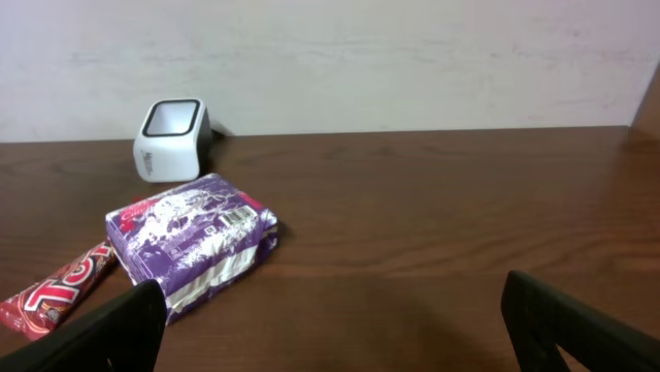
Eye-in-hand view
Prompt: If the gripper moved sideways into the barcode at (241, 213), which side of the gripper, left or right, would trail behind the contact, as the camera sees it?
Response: Right.

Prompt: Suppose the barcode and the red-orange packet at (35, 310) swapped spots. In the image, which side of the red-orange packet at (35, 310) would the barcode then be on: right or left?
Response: Left.

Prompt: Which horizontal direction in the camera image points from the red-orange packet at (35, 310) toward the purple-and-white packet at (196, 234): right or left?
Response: Right.

